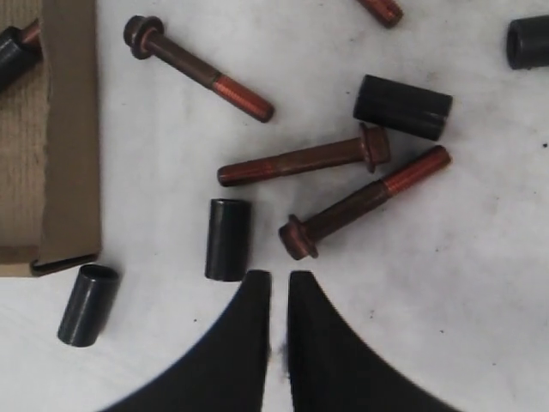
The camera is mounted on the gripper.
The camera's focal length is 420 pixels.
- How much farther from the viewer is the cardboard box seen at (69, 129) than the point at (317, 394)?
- 5 in
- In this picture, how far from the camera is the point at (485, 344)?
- 7 in
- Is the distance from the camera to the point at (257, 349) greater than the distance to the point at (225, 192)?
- nope
